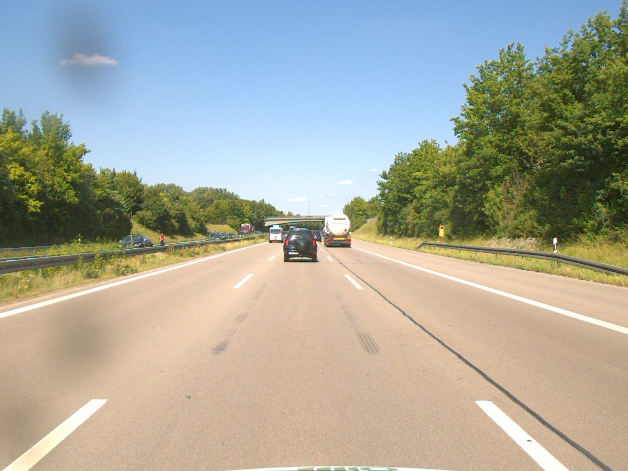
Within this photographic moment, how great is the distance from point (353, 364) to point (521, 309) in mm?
6600

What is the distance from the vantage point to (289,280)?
2022 centimetres

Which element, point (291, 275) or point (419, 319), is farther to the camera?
point (291, 275)

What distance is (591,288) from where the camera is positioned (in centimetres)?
1766

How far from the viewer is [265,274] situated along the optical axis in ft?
76.8

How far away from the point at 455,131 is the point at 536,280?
34832 mm

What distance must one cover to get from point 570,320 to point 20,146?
69.7 meters

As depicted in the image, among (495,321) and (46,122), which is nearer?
(495,321)

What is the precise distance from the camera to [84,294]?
15.9 meters

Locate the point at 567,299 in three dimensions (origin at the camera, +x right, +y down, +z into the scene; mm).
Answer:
(5877, 1418, 14688)

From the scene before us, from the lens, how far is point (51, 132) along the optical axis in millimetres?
75750

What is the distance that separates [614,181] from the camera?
1146 inches

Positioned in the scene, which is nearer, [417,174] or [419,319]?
[419,319]

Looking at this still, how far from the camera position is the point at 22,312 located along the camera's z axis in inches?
484

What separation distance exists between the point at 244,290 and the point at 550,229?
25.1 m

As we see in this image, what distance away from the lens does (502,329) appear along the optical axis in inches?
407

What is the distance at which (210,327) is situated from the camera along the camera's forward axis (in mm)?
10360

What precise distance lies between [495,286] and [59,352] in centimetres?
1326

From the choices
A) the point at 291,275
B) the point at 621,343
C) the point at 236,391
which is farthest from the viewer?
the point at 291,275

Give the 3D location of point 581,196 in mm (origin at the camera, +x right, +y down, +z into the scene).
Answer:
(13464, -1864, 31843)

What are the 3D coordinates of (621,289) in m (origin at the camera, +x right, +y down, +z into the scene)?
(8.47, 1.41, 17.43)

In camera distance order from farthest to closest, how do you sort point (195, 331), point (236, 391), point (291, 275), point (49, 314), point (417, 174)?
point (417, 174)
point (291, 275)
point (49, 314)
point (195, 331)
point (236, 391)

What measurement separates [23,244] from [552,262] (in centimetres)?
5775
